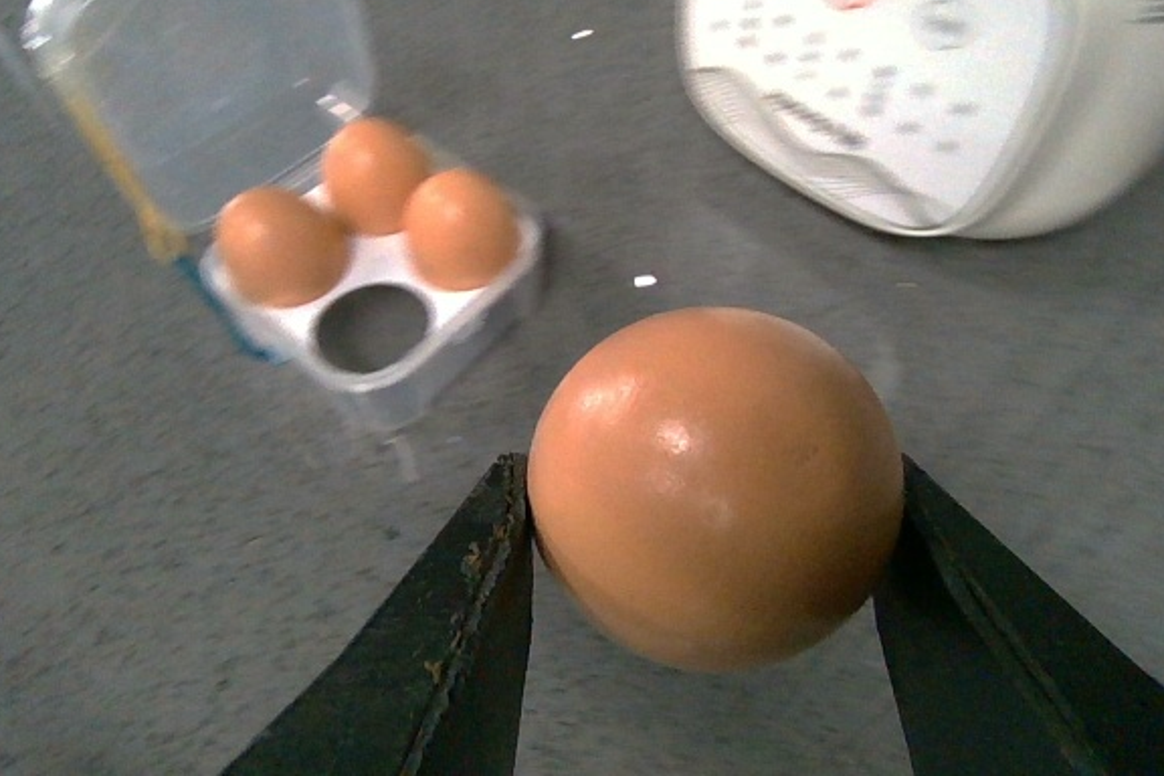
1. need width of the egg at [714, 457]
Roughly 0.039 m
